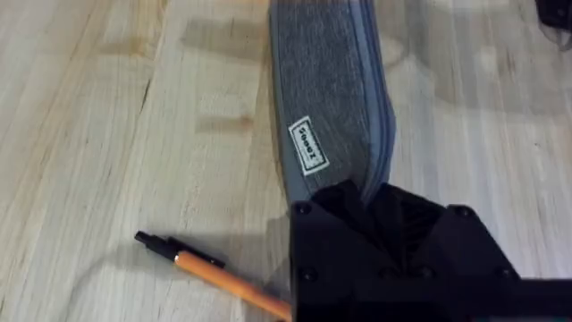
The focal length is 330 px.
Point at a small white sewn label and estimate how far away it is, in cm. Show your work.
Position in the image: (315, 162)
Opposite edges: (296, 122), (317, 170)
Span in the image = sqrt((317 - 296)**2 + (170 - 122)**2) = 52 px
Actual span ~ 3.8 cm
Depth = focal length * actual span / span in the image = 330 * 3.8 / 52 = 24.1 cm
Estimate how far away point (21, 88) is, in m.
0.26
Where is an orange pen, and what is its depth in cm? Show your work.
Position in the image: (189, 258)
Opposite edges: (210, 282), (221, 261)
Span in the image = sqrt((221 - 210)**2 + (282 - 261)**2) = 24 px
Actual span ~ 1.6 cm
Depth = focal length * actual span / span in the image = 330 * 1.6 / 24 = 22.0 cm
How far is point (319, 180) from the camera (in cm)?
22.2
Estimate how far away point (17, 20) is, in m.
0.27
